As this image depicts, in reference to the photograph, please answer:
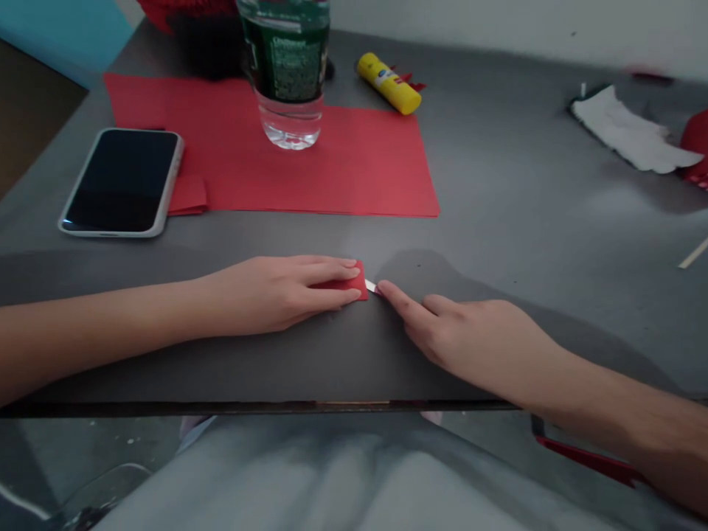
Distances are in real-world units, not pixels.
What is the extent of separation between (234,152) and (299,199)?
0.336 ft

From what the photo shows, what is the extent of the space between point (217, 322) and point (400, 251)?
7.00 inches

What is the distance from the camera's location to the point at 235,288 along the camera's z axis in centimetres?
14.1

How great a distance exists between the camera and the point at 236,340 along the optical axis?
17.5cm

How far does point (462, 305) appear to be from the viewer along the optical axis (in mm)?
164

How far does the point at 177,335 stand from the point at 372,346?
14.1 centimetres

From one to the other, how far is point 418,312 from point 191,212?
232 mm

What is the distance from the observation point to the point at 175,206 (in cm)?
20.3

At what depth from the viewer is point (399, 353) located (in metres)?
0.195

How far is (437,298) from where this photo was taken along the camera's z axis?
0.190m

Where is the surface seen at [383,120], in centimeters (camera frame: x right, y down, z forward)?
(3.8, -25.5, 31.2)

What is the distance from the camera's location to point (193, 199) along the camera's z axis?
8.22 inches

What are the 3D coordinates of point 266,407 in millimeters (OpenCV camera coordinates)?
(-68, 145, 172)

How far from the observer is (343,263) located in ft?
0.682

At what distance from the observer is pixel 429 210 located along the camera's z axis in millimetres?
265

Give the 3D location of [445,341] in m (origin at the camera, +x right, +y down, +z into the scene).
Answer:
(0.057, 0.064, 0.152)
